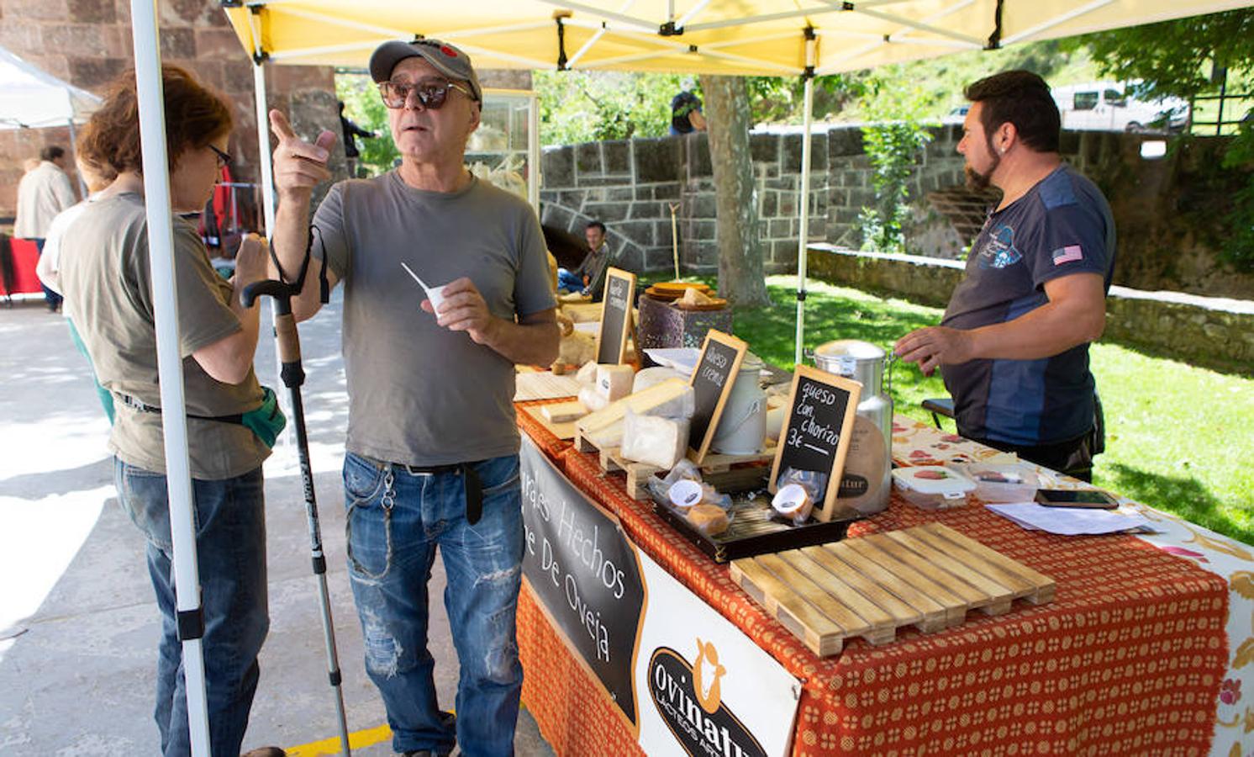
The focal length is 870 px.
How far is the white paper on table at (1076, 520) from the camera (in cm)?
196.5
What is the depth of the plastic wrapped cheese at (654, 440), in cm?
213.1
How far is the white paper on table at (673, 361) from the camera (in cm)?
277.9
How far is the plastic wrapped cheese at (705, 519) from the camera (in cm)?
180.0
